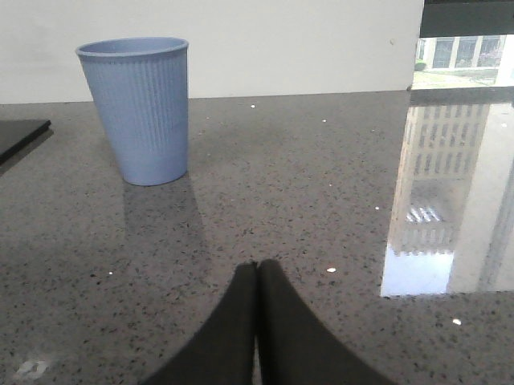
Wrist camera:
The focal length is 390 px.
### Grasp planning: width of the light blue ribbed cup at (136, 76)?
0.065 m

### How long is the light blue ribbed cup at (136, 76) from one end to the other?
0.119 m

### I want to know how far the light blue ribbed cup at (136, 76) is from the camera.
0.269 m

